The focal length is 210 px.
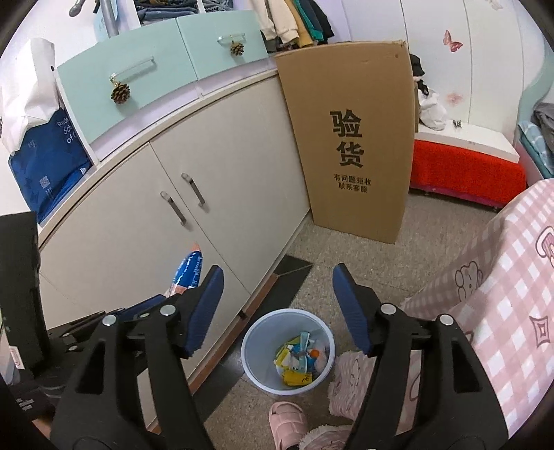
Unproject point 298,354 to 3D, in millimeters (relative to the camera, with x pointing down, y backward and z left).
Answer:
(482, -610, -70)

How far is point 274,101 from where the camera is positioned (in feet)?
2.258

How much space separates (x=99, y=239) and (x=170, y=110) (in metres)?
0.394

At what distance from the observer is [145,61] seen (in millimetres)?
369

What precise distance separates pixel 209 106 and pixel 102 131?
289mm

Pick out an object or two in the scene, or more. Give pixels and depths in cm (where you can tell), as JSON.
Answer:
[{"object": "tall cardboard sheet", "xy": [357, 138], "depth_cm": 66.7}, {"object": "red bench", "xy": [464, 173]}, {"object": "pink slipper", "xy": [287, 422]}, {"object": "cookie wrapper", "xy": [189, 272], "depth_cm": 17.3}, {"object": "pink checked tablecloth", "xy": [502, 294]}, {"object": "beige cabinet", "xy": [225, 194], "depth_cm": 61.1}]

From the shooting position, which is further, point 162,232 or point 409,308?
point 162,232

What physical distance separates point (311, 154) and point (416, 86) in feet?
2.116

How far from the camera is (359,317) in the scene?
77 millimetres

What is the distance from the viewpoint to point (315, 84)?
598 mm

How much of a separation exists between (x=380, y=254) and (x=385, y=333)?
0.931m

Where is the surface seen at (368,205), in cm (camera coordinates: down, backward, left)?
(-3.0, -83.7, -37.5)

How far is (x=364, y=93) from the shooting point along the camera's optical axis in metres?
0.538

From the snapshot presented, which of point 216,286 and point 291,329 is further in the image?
point 291,329

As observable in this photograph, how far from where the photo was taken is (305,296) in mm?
840

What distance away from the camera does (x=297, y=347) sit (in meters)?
0.630

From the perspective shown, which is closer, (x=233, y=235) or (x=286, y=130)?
(x=233, y=235)

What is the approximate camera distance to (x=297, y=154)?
885 millimetres
